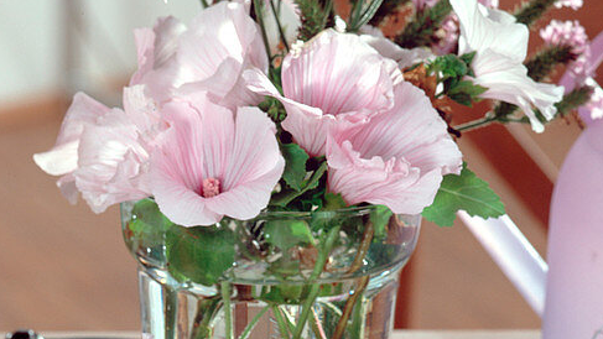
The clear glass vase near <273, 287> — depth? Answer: 72.3 cm
